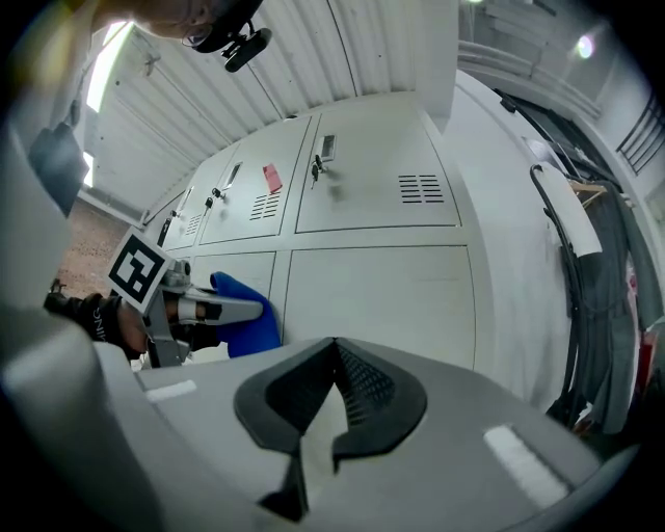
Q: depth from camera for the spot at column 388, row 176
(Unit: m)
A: 0.24 meters
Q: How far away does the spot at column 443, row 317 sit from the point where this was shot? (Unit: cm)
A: 17 centimeters
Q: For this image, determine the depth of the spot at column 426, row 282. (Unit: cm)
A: 18 centimeters
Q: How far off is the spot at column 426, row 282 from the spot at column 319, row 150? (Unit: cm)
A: 34 centimeters
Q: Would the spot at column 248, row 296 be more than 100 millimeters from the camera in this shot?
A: yep
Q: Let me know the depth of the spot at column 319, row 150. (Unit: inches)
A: 12 inches
